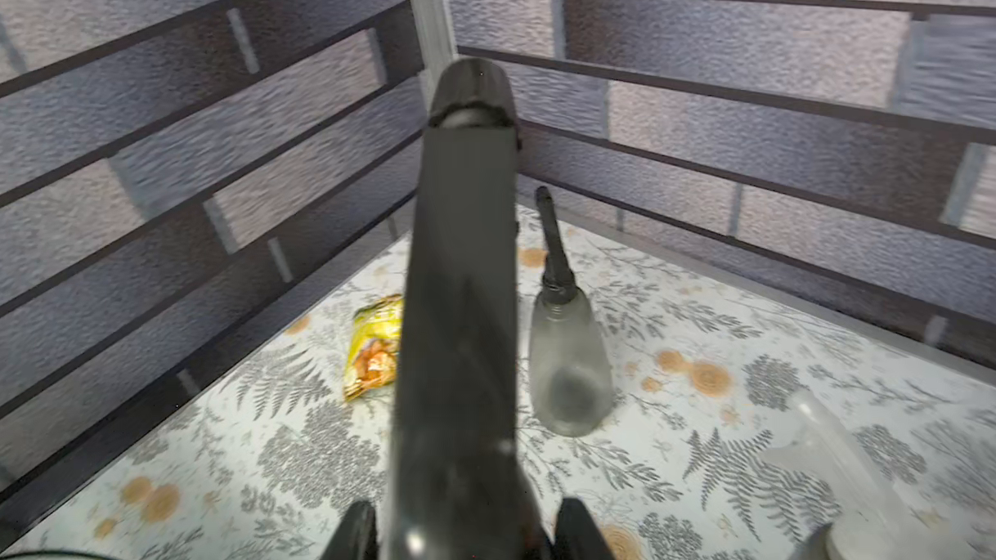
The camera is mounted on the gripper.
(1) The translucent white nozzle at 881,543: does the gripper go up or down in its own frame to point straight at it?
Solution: Move down.
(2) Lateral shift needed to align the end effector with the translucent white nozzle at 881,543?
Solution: From here, 8.1 inches right.
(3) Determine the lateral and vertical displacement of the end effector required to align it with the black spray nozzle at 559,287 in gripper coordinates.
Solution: Move 3.2 inches right and 6.7 inches down.
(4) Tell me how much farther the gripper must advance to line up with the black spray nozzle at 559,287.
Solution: 13.1 inches.
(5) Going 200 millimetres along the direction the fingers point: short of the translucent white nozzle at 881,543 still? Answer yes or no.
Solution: No
